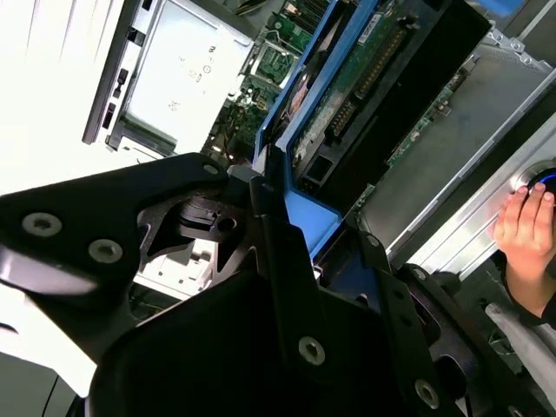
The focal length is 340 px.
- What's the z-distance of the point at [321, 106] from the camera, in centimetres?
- ~14.6 centimetres.
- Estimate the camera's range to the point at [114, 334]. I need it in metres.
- ~0.065 metres.
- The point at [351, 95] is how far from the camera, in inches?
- ~4.8 inches.
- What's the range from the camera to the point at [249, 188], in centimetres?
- ~11.7 centimetres.
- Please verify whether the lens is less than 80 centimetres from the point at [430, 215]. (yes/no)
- Yes.
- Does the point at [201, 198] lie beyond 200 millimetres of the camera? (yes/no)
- No.
